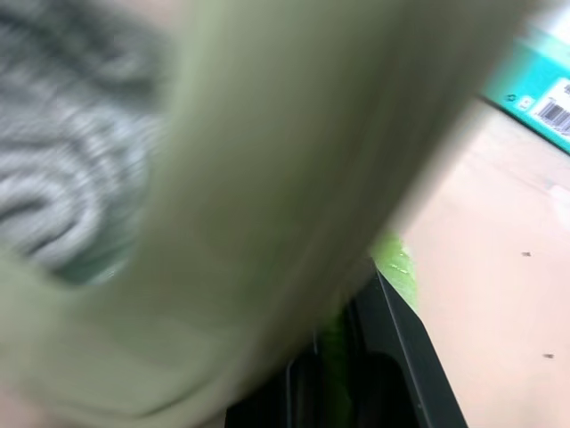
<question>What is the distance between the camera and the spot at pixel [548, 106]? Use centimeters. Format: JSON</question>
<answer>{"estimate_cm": 28.1}</answer>
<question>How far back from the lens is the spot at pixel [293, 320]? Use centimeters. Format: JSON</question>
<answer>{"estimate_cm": 7.0}</answer>
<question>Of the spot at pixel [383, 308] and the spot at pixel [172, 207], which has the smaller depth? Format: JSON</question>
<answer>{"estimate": "spot at pixel [383, 308]"}</answer>
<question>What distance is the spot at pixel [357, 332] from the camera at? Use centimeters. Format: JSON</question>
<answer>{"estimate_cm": 6.3}</answer>
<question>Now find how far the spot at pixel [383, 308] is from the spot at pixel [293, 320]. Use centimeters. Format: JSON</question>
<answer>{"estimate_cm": 1.7}</answer>
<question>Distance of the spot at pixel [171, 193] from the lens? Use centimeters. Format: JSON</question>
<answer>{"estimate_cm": 10.5}</answer>
